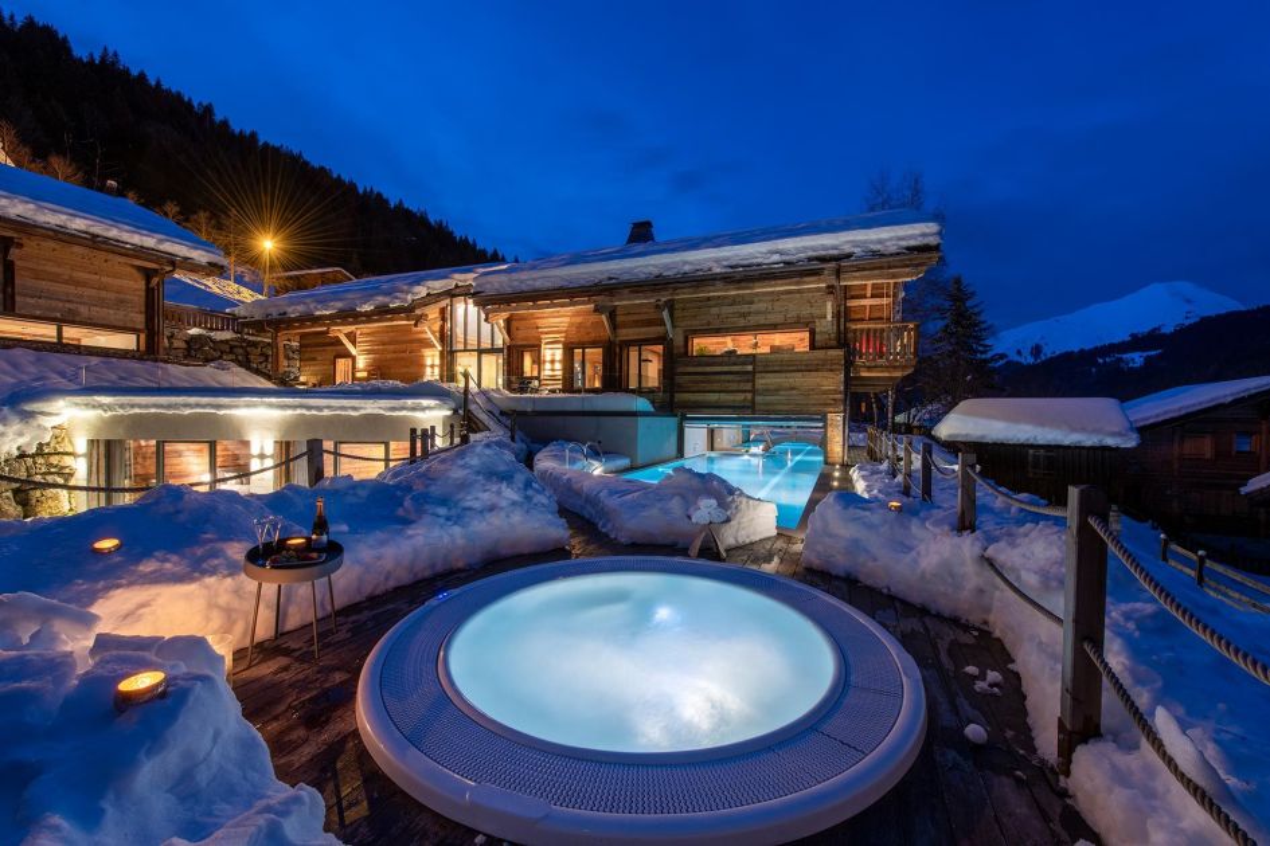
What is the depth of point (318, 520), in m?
3.72
